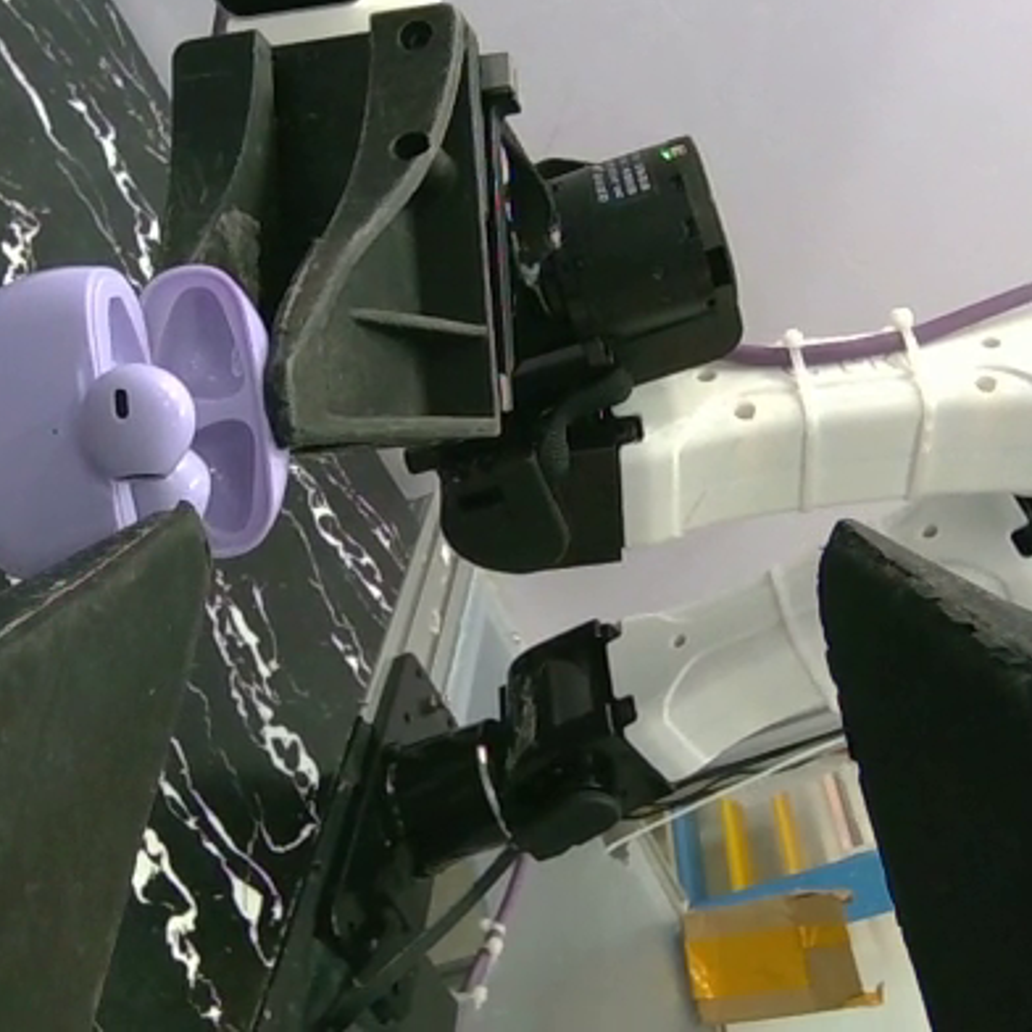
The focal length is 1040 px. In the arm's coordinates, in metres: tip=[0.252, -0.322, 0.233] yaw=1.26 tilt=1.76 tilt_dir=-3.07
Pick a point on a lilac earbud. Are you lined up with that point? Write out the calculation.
Lilac earbud: at (135, 433)
Where the gripper would land, going straight down: left of the image
Offset right in the image ≈ -0.038 m, ignoring height (the point only appears right of the landing spot because of the viewpoint)
Offset up in the image ≈ -0.002 m
Image right, in the arm's axes = (cos(yaw), sin(yaw)) = (cos(1.26), sin(1.26)) = (0.306, 0.952)
Image up, in the arm's axes = (-sin(yaw), cos(yaw)) = (-0.952, 0.306)
Move = offset right × image right + offset up × image up = -0.038 × (0.306, 0.952) + (-0.002) × (-0.952, 0.306) = (-0.010, -0.037) m
Goal = tip + move = (0.252, -0.322) + (-0.010, -0.037) = (0.242, -0.359) m
Length of the move = √((-0.010)² + (-0.037)²) = 0.038 m
Lined up (within 0.02 m)? 0.038 ≥ 0.02, so no
